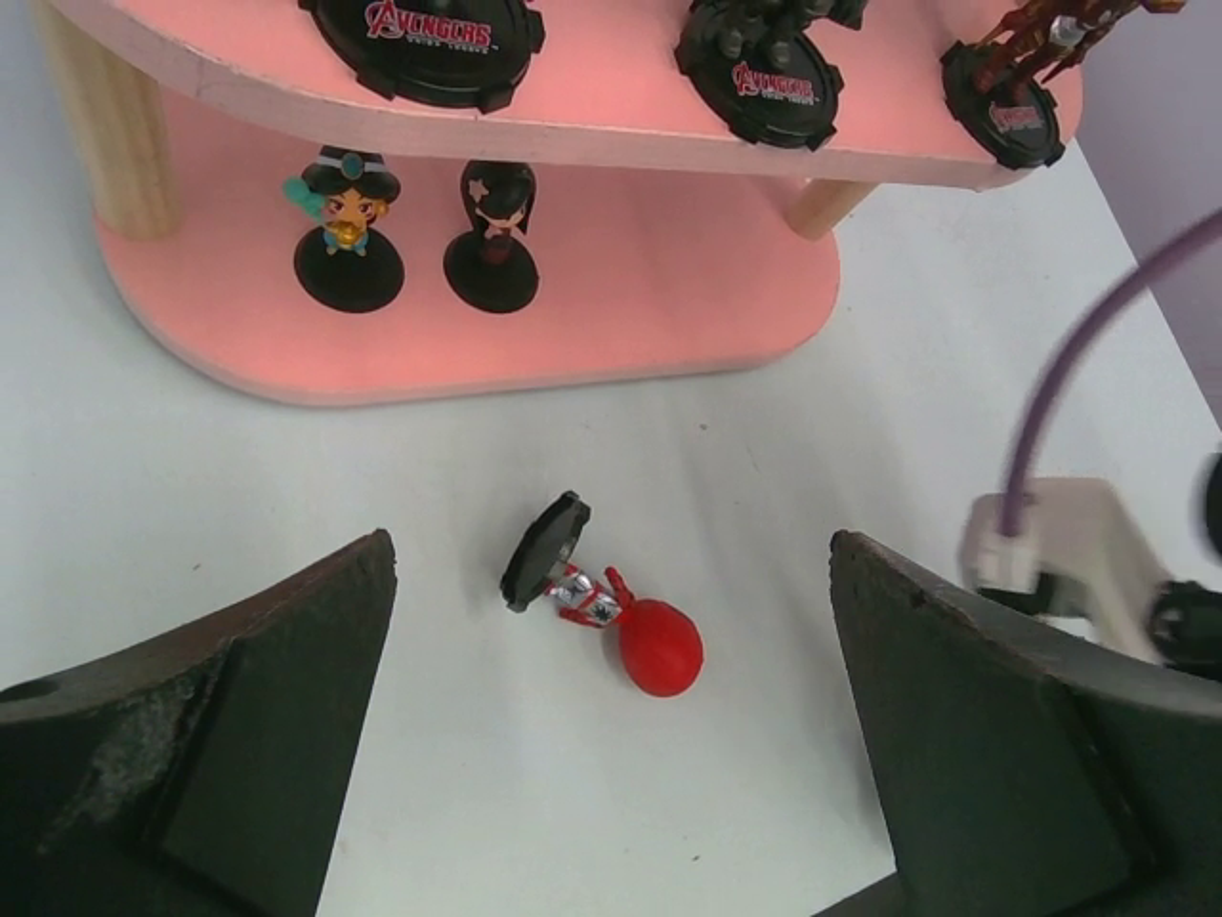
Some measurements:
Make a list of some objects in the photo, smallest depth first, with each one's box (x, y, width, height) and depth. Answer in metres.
- black Avengers figurine: [298, 0, 246, 113], 0.177 m
- pink shelf: [52, 0, 968, 187], 0.203 m
- black Avengers figurine: [676, 0, 191, 149], 0.226 m
- red figurine: [500, 493, 205, 204], 0.328 m
- dark-haired figurine: [284, 147, 121, 166], 0.331 m
- dark-haired figurine: [443, 160, 95, 153], 0.360 m
- pink shelf: [99, 94, 741, 311], 0.404 m

